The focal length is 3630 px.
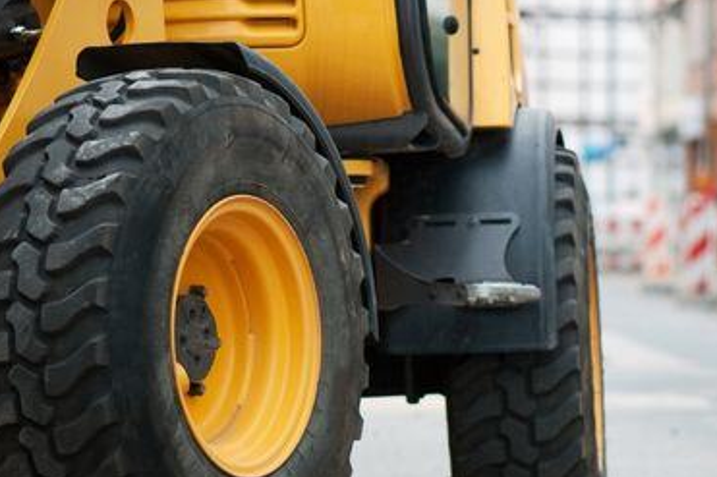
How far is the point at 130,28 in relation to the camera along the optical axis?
321 inches

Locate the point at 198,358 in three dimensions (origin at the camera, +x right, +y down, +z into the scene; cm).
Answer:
(-32, 24, 729)

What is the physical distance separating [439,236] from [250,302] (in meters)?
2.19

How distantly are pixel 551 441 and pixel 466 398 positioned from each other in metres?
0.27

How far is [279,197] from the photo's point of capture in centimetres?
755

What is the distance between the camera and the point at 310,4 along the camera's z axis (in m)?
9.24

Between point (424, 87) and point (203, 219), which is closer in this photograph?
point (203, 219)

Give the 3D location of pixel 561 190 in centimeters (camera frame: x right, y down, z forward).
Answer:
(57, -13, 1011)

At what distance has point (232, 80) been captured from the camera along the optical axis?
7443mm

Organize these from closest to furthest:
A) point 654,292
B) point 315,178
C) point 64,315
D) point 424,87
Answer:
point 64,315, point 315,178, point 424,87, point 654,292

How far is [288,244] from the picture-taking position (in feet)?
25.0

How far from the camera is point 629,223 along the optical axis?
6355 cm

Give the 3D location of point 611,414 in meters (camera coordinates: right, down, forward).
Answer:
(1.31, 0.91, 18.68)

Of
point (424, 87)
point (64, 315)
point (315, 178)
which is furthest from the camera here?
point (424, 87)

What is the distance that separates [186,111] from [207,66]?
763 mm

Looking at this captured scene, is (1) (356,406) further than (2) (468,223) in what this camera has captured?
No

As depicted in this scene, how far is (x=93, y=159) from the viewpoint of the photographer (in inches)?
268

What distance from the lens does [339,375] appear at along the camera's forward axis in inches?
306

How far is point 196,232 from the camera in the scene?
7.08 meters

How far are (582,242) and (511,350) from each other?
79cm

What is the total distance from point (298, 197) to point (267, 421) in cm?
48

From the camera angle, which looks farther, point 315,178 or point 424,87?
point 424,87

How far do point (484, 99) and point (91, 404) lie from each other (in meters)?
3.93
